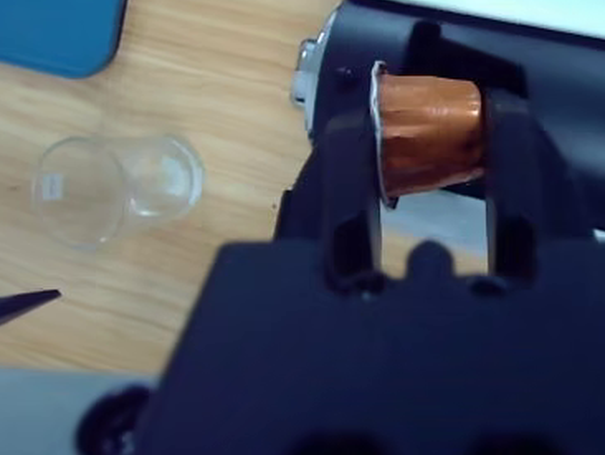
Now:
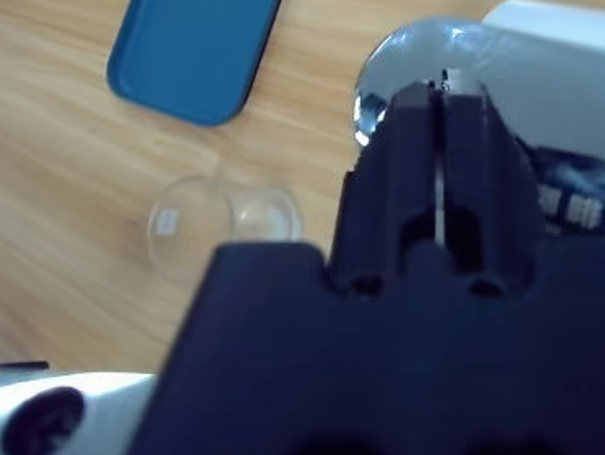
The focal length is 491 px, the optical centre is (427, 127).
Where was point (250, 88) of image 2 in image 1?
[120, 32]
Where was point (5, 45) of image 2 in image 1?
out of view
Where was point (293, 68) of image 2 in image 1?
[165, 6]
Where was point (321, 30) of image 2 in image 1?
out of view
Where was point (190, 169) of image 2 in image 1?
[68, 125]
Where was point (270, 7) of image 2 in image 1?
out of view
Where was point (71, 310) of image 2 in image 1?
out of view
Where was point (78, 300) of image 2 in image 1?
out of view
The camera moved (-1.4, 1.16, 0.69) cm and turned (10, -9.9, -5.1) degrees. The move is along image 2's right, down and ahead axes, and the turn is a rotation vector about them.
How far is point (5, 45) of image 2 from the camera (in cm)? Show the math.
Same point in image 1: out of view, so can't triangulate
Estimated depth ≈ 53.1 cm
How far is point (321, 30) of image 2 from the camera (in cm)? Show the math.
Same point in image 1: out of view, so can't triangulate
Estimated depth ≈ 40.7 cm
